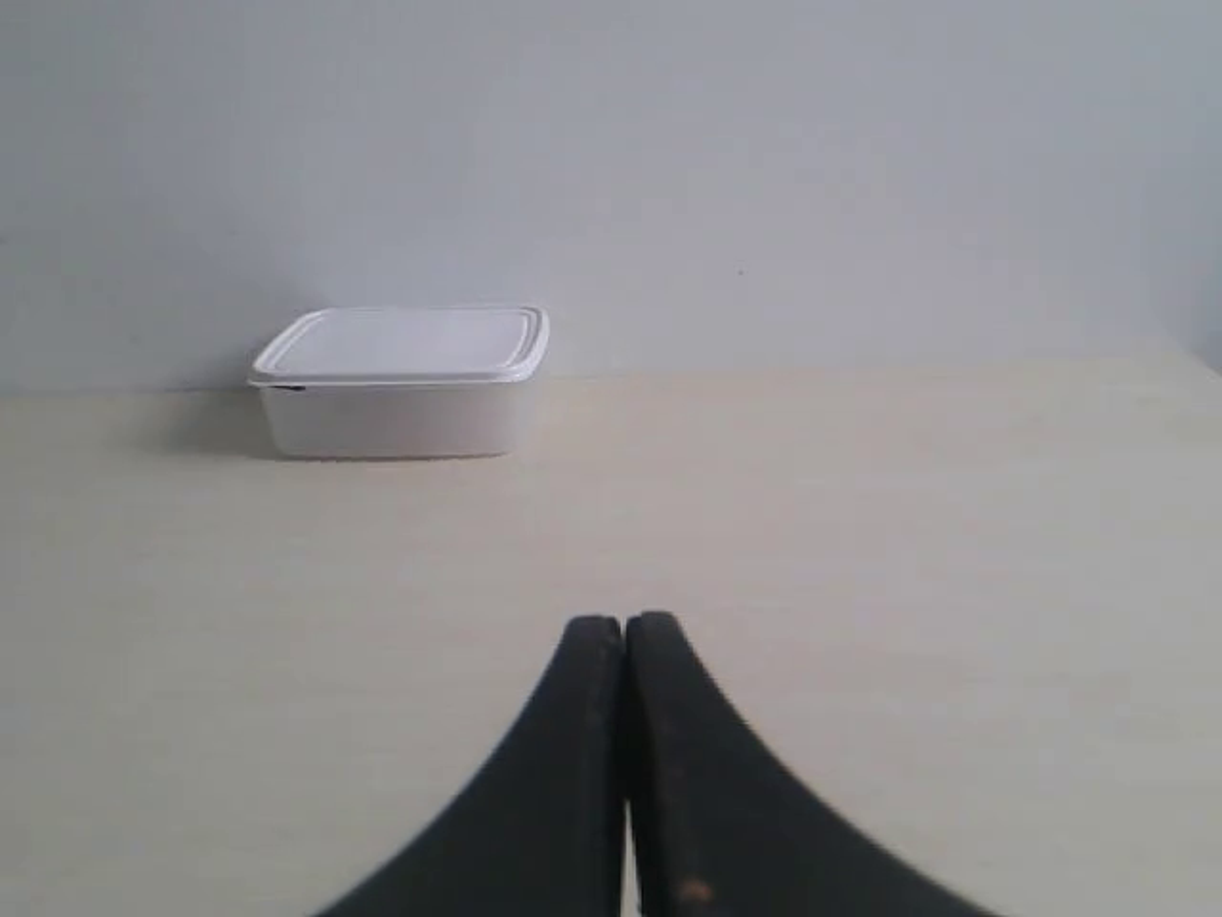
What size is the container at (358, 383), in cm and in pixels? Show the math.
Real size ≈ 17.7 cm
Opposite edges: (253, 385), (531, 380)
Size in the image = √((531 − 253)² + (385 − 380)²) = 278 px
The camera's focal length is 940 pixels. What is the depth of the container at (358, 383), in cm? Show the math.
Distance = focal length × real size / size in the image = 940 × 17.7 / 278 = 59.8 cm
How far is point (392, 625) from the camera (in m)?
0.465
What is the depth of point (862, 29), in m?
0.599
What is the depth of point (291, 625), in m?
0.468
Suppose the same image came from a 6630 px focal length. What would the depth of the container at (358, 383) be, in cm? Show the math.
Distance = focal length × real size / size in the image = 6630 × 17.7 / 278 = 422.1 cm
